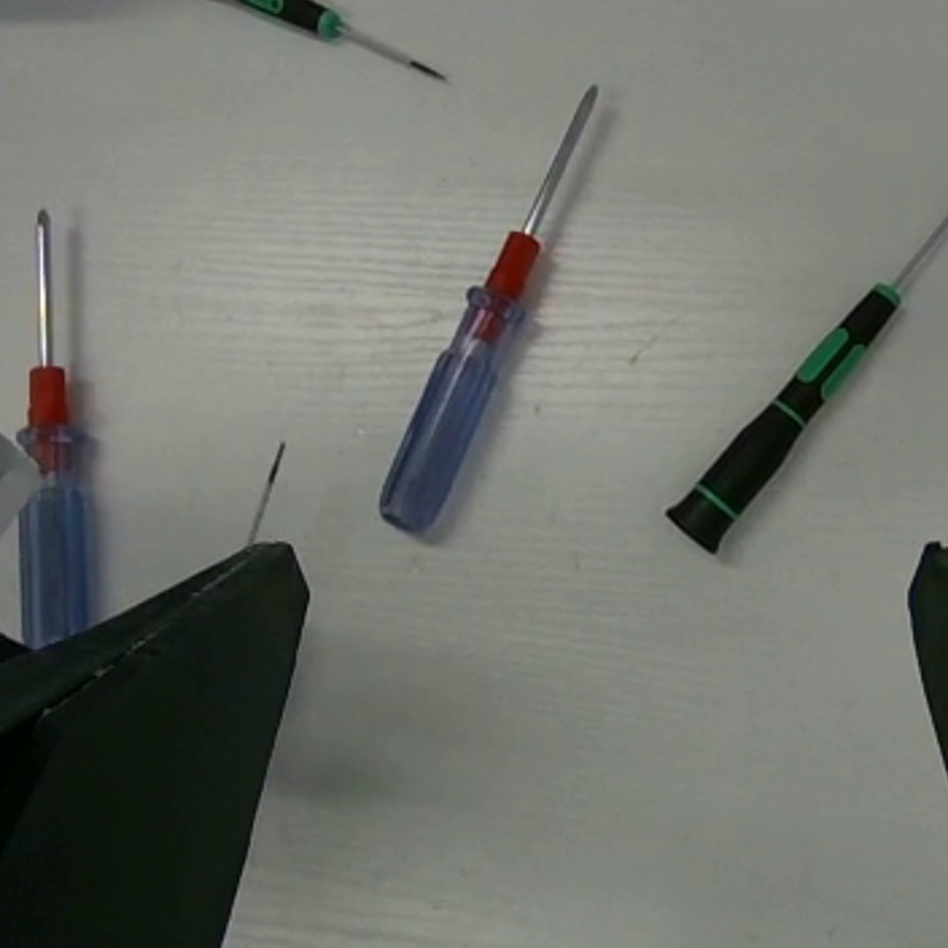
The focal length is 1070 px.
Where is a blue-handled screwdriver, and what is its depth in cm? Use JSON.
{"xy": [461, 383], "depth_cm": 33.7}
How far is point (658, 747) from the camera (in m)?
0.321
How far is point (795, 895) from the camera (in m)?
0.306
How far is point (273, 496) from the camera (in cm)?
36.1
